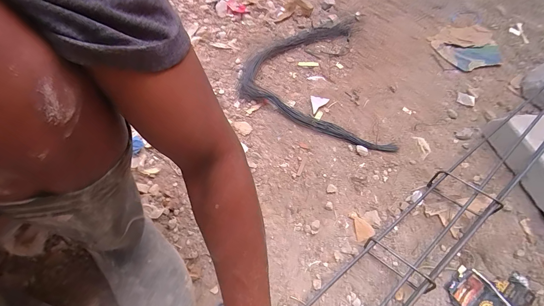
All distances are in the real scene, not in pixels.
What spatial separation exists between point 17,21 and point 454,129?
2.473 feet

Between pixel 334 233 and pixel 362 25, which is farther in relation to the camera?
pixel 362 25

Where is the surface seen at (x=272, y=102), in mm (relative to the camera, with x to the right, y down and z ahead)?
(1, -130, 664)

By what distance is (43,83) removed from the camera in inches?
5.25

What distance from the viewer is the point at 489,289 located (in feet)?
1.53

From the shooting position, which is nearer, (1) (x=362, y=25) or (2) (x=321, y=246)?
(2) (x=321, y=246)

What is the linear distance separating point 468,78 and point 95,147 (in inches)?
32.62

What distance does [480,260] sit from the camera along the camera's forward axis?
0.49 meters

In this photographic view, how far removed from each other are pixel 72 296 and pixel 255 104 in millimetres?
530

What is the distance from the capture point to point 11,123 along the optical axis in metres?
0.13

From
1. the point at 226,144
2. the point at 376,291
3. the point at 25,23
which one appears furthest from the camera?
the point at 376,291

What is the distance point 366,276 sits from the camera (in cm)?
48.9

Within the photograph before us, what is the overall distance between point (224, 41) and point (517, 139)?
0.77 m

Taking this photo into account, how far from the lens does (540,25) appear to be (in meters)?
0.72

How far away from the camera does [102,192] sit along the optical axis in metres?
0.23

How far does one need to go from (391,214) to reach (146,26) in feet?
1.77

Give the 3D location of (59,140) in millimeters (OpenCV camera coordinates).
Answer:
(-125, -7, 153)

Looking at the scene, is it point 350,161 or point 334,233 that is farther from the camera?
point 350,161

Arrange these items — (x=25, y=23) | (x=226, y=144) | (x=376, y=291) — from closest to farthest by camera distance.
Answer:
(x=25, y=23), (x=226, y=144), (x=376, y=291)

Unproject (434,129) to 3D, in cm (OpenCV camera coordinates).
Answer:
(39.7, -5.8, 63.4)

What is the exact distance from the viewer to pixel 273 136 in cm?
63.6

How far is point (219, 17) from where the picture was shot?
83.3 centimetres

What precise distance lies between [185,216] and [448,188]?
559mm
